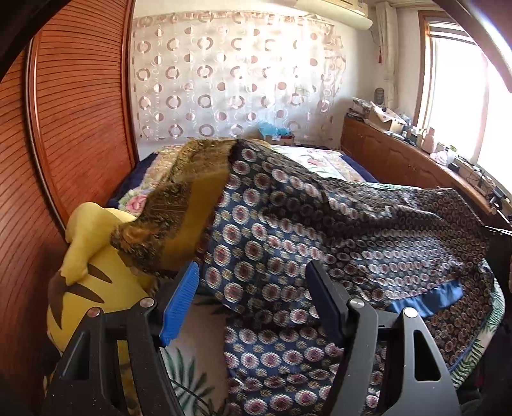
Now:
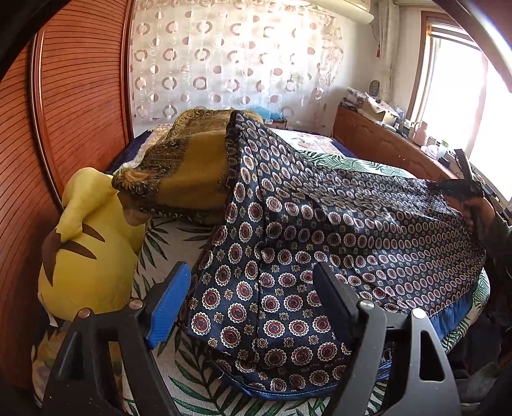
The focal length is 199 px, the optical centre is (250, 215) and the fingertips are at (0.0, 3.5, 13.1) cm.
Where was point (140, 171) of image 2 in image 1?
[139, 226]
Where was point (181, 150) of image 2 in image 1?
[184, 199]
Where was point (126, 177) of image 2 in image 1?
[124, 237]
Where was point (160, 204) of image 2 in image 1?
[164, 268]
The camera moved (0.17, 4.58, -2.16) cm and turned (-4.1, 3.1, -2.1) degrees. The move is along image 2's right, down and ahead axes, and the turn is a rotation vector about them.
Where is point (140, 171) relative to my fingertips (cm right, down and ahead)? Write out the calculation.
Same point in image 1: (139, 226)
Lens distortion: too large to triangulate
Depth ≈ 20.0 cm
Right of the camera ≈ -12.8 cm
Down from the camera ≈ -5.1 cm
Offset = (right, down, depth) − fingertips = (-12.8, -5.1, 20.0) − (0.0, 3.5, 13.1) = (-12.8, -8.6, 6.9) cm
Would the fingertips close on that exact spot? no
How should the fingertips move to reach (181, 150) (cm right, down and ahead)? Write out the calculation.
Same point in image 1: (184, 199)
Lens distortion: too large to triangulate
Depth ≈ 23.0 cm
Right of the camera ≈ -8.7 cm
Down from the camera ≈ -8.2 cm
Offset = (right, down, depth) − fingertips = (-8.7, -8.2, 23.0) − (0.0, 3.5, 13.1) = (-8.7, -11.7, 9.9) cm
Would the fingertips close on that exact spot? no
